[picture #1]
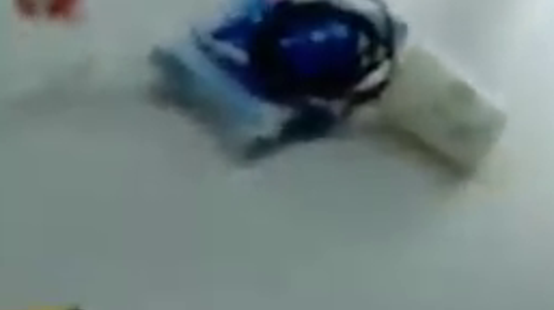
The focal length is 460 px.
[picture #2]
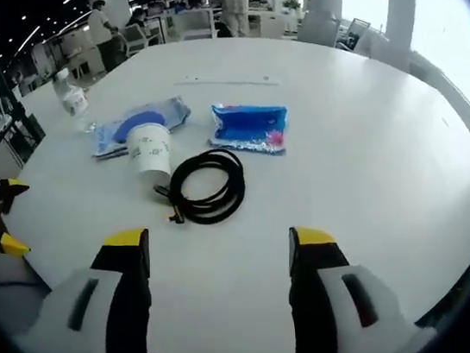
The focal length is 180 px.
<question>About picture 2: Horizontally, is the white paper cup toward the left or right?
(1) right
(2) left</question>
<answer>2</answer>
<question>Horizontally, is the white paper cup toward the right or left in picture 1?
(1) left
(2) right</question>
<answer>2</answer>
